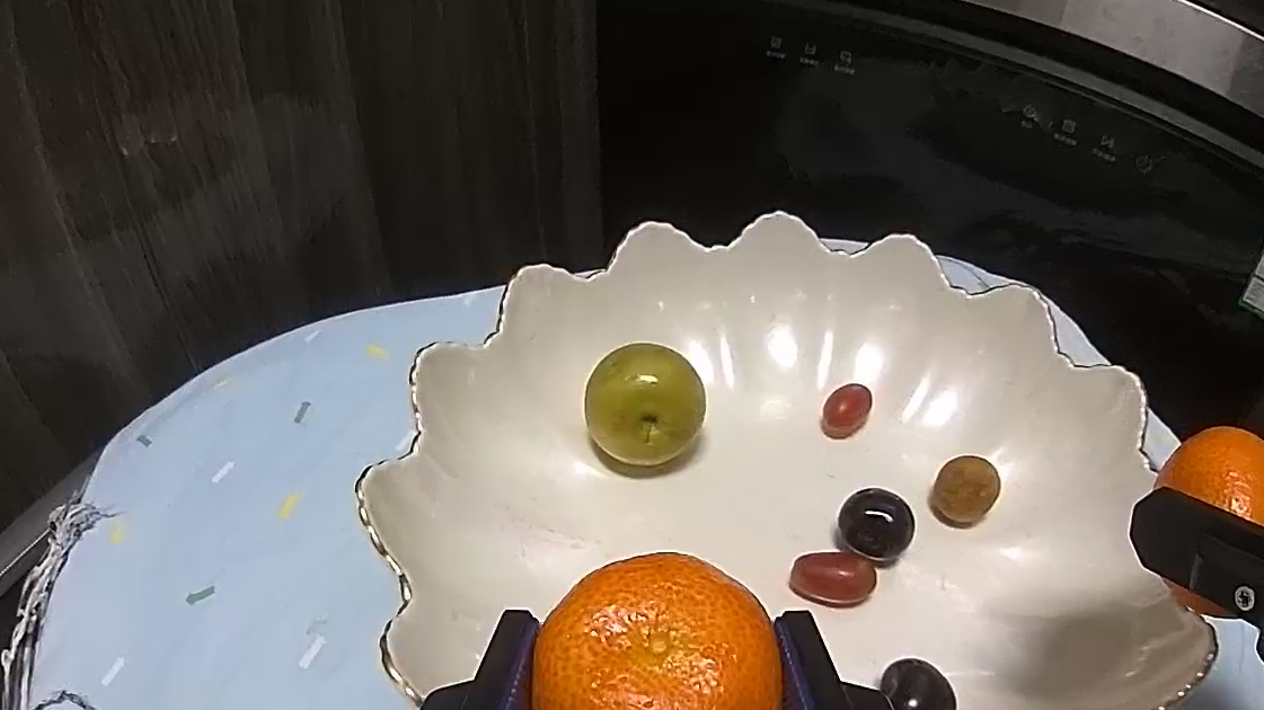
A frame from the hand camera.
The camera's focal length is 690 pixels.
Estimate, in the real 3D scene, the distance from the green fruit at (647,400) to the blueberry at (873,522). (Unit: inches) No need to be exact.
4 in.
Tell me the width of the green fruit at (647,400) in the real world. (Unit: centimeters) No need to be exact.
5 cm.
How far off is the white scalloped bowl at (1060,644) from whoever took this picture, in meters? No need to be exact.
0.21 m.
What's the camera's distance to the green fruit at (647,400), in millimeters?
262 mm.
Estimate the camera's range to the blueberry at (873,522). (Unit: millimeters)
241 mm.
